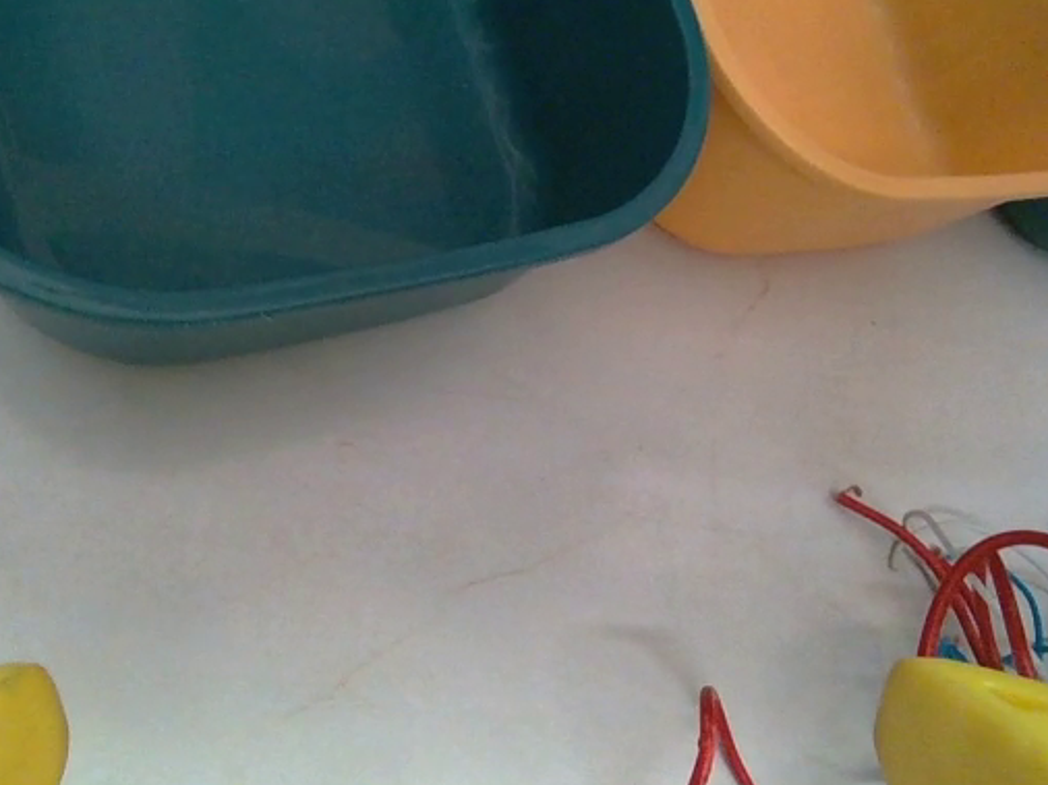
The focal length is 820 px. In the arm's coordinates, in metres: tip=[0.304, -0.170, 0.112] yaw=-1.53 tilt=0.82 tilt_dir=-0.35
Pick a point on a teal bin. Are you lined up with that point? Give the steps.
Teal bin: pixel (208, 131)
Where the gripper would land if it went straight down: (303, 680)
Error right in the image ~ -0.031 m
Error up in the image ~ 0.128 m
Image right, in the arm's axes = (cos(yaw), sin(yaw)) = (cos(-1.53), sin(-1.53)) = (0.041, -0.999)
Image up, in the arm's axes = (-sin(yaw), cos(yaw)) = (0.999, 0.041)
Move = error right * image right + error up * image up = -0.031 * (0.041, -0.999) + 0.128 * (0.999, 0.041) = (0.127, 0.036) m
New position = tip + move = (0.304, -0.170) + (0.127, 0.036) = (0.431, -0.134) m
Distance to move = sqrt(0.127**2 + 0.036**2) = 0.132 m
Lined up (within 0.02 m)? 0.132 >= 0.02, so no
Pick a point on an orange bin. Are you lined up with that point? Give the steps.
Orange bin: pixel (916, 54)
Where the gripper would land if it went straight down: (303, 680)
Error right in the image ~ 0.208 m
Error up in the image ~ 0.210 m
Image right, in the arm's axes = (cos(yaw), sin(yaw)) = (cos(-1.53), sin(-1.53)) = (0.041, -0.999)
Image up, in the arm's axes = (-sin(yaw), cos(yaw)) = (0.999, 0.041)
Move = error right * image right + error up * image up = 0.208 * (0.041, -0.999) + 0.210 * (0.999, 0.041) = (0.218, -0.199) m
New position = tip + move = (0.304, -0.170) + (0.218, -0.199) = (0.522, -0.369) m
Distance to move = sqrt(0.218**2 + (-0.199)**2) = 0.295 m
Lined up (within 0.02 m)? 0.295 >= 0.02, so no
